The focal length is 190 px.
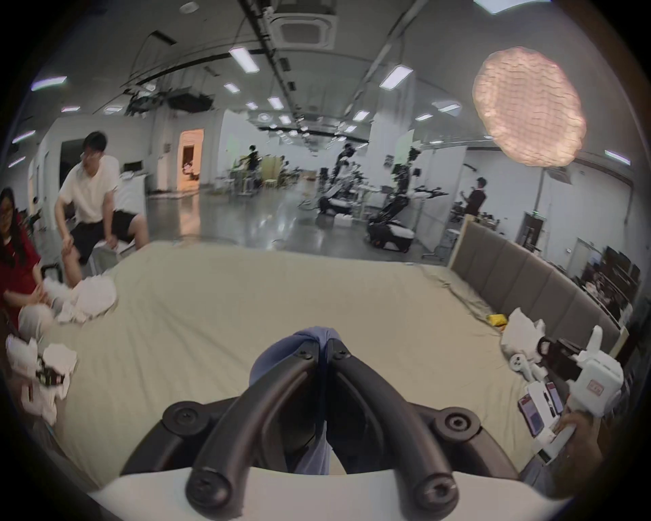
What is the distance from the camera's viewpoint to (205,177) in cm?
522.1

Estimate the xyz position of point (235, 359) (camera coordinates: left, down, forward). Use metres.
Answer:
(0.223, 0.242, 0.400)

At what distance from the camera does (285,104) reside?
17.046ft

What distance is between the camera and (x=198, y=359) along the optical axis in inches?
14.30

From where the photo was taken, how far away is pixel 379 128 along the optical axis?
4.66 meters

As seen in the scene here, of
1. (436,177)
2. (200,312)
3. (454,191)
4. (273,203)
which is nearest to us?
(200,312)

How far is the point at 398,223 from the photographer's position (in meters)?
2.78

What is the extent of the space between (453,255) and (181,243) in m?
1.67

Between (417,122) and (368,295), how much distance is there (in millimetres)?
7289

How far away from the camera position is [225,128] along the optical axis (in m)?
4.72

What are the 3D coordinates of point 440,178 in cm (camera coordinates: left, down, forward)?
(-182.9, -132.7, 252.9)

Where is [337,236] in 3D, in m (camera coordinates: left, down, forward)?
(-0.178, -0.366, 2.850)

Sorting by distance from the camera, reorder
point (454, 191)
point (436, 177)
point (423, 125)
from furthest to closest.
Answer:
point (423, 125)
point (436, 177)
point (454, 191)

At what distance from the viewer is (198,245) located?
0.89 meters

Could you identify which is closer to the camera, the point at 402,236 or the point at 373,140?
the point at 402,236

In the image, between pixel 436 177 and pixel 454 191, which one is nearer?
pixel 454 191

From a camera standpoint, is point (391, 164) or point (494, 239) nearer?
point (494, 239)

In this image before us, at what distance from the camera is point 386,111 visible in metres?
4.39

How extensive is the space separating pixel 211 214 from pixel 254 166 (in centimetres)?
303.8

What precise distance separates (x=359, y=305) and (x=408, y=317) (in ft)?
0.62

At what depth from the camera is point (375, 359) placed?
1.556ft

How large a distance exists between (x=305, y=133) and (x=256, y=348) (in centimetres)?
689.9

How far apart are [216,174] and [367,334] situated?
21.873ft
